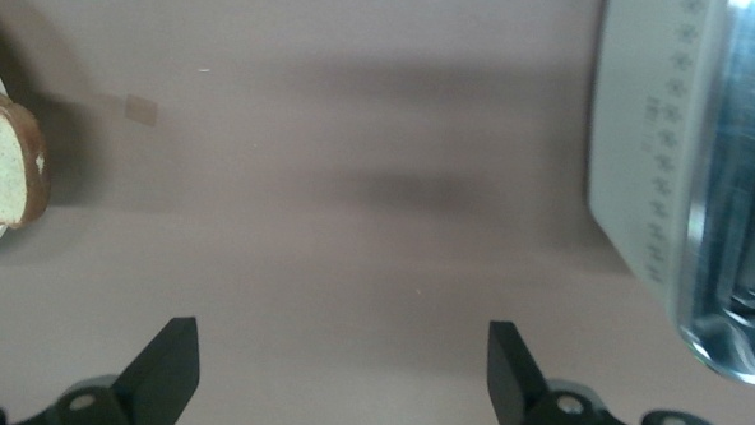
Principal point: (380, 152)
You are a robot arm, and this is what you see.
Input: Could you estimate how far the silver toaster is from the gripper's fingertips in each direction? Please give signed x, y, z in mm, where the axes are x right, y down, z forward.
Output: 163, -67, 105
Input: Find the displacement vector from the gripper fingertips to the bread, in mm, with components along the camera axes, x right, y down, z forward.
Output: -294, -56, 229
